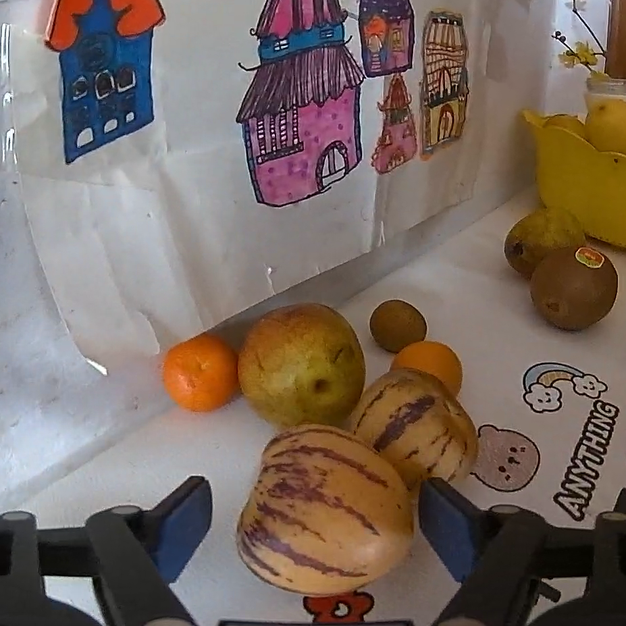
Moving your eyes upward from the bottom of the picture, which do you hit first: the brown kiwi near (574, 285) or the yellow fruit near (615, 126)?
the brown kiwi
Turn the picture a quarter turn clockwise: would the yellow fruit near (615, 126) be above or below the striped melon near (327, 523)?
below
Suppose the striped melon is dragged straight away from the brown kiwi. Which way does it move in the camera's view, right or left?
left
